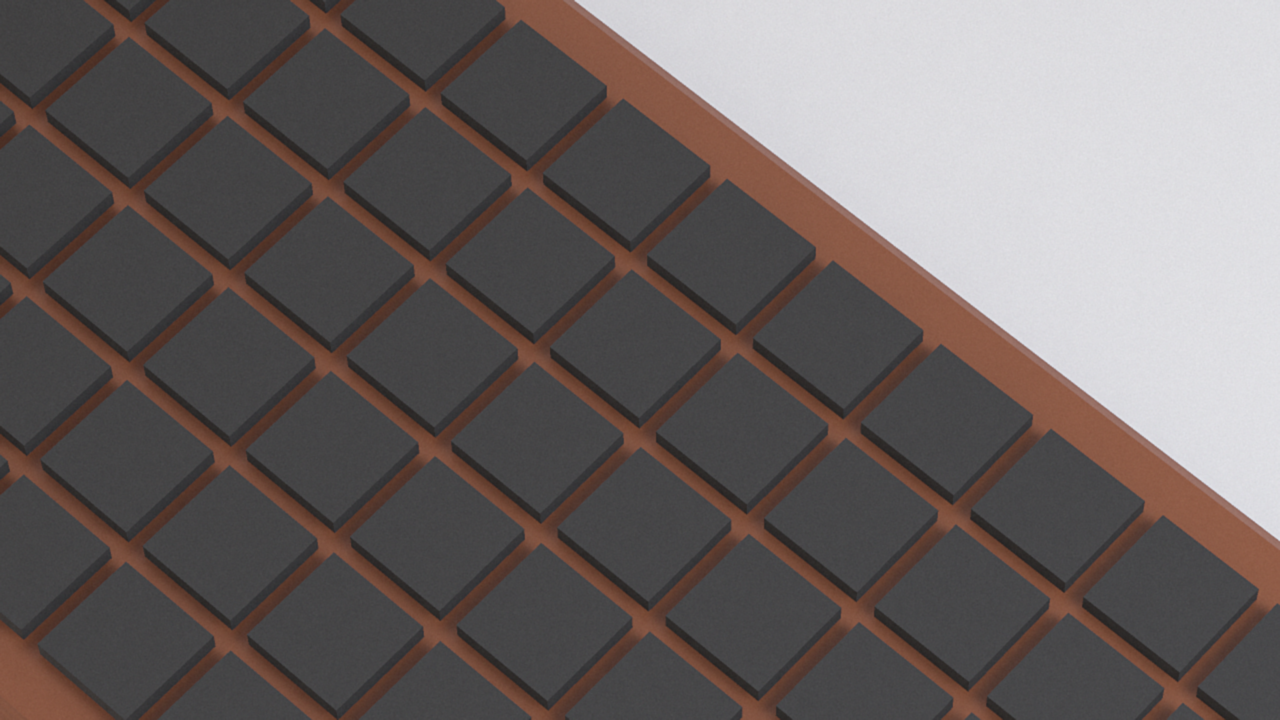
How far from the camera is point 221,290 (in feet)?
2.247

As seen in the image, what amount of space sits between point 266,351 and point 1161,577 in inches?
4.78

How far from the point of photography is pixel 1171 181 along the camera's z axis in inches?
27.86

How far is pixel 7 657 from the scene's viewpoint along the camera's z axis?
25.94 inches

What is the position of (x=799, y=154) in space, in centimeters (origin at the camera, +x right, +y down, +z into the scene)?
(2.2, -2.9, 71.1)

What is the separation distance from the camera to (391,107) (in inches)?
27.36

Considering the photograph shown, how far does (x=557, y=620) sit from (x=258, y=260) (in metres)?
0.067

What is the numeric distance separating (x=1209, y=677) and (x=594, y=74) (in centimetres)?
12.2

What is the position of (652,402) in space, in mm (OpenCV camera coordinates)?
(2, 6, 672)

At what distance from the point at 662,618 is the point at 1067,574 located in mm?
52

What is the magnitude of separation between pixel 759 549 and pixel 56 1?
0.128 m

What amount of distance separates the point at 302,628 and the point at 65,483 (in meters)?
0.038

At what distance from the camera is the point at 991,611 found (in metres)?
0.657

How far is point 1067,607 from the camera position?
0.660 m

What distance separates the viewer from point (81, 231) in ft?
2.261

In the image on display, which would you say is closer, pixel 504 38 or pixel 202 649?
pixel 202 649

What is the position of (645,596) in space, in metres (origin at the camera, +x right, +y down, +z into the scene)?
(0.001, 0.030, 0.659)

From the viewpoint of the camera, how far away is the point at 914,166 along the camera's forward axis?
2.327 feet

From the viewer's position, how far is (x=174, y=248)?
685 millimetres
